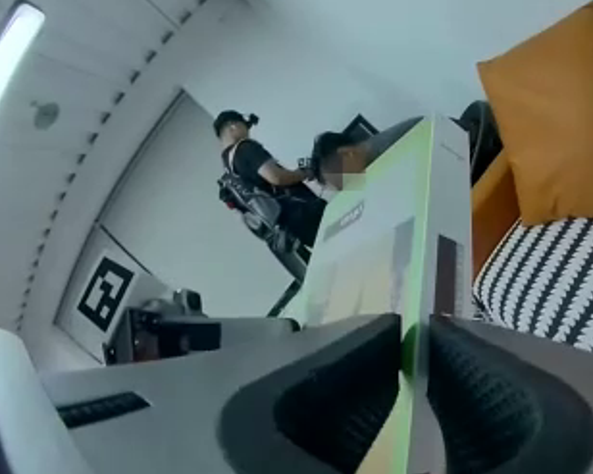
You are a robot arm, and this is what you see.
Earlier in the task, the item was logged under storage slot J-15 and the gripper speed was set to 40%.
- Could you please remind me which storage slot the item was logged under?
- Storage slot J-15.
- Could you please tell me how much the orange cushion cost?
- I'm sorry, but the photo doesn't show its price.
- Need the camera-distance difference: the point at [193, 112] minus the point at [474, 101]. Use cm. Answer in a sentence.
- The point at [193, 112] is more remote from the camera than the point at [474, 101] by 202 cm.
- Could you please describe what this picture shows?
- A tilted wrist-camera view shows dark gripper fingers around a pale box-like object with a bright green edge, with two people in dark clothing, an orange cushion and a black-and-white patterned fabric beyond.
- What's the depth to the point at pixel [378, 245]? Use cm. Answer in a sentence.
- Relative to the camera, the point at pixel [378, 245] sits at a depth of 15 cm.
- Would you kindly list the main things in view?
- Gripper fingers, box-like object, two people, orange cushion, patterned fabric, black-and-white square marker, ceiling light.
- Which has the larger depth value, the point at [153, 185] or the point at [380, 199]? Answer in a sentence.
- In this photo, of the point at [153, 185] and the point at [380, 199], the more distant one is the point at [153, 185].
